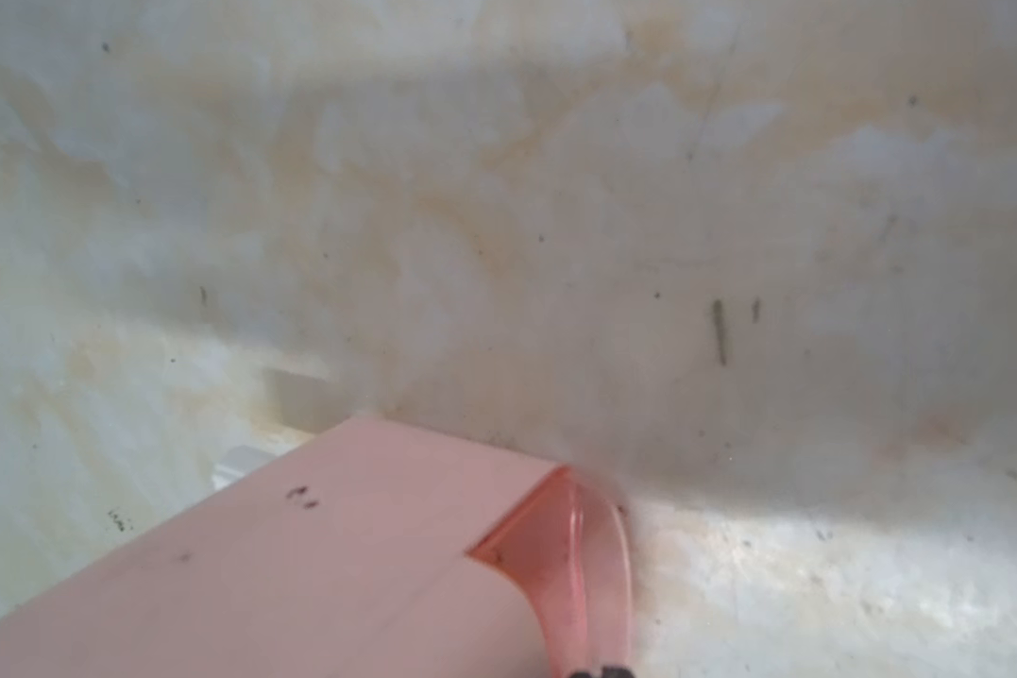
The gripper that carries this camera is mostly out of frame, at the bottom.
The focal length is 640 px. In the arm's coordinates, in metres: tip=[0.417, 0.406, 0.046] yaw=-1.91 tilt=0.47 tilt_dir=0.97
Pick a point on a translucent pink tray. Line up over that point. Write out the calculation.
Translucent pink tray: pixel (570, 574)
Going straight down, the gripper lands at: (667, 565)
Offset right in the image ≈ -0.017 m
Offset up in the image ≈ -0.004 m
Image right, in the arm's axes = (cos(yaw), sin(yaw)) = (cos(-1.91), sin(-1.91)) = (-0.333, -0.943)
Image up, in the arm's axes = (-sin(yaw), cos(yaw)) = (0.943, -0.333)
Move = offset right · image right + offset up · image up = -0.017 · (-0.333, -0.943) + (-0.004) · (0.943, -0.333) = (0.002, 0.017) m
Target = tip + move = (0.417, 0.406) + (0.002, 0.017) = (0.419, 0.423) m
Length of the move = √(0.002² + 0.017²) = 0.017 m
Lined up to begin with (within 0.02 m)? 0.017 < 0.02, so yes
